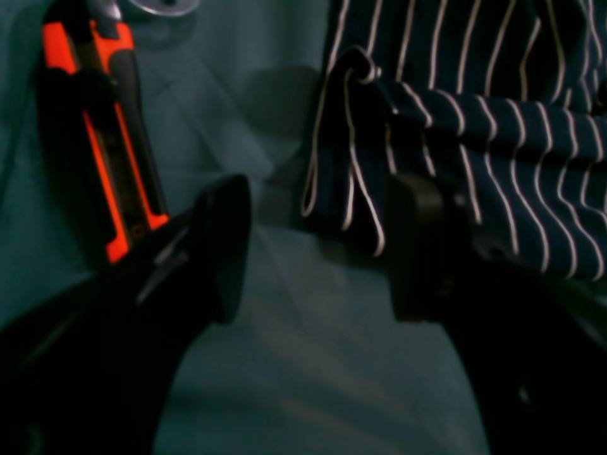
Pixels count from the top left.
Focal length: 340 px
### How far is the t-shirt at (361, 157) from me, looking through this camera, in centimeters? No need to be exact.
22 centimeters or so.

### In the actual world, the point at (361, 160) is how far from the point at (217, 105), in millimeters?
approx 94 millimeters

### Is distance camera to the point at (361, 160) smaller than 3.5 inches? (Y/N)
N

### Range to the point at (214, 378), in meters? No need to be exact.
That's 0.18 meters.

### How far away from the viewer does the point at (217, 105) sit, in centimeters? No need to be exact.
Somewhere near 21 centimeters.

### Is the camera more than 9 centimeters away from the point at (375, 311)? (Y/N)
Y

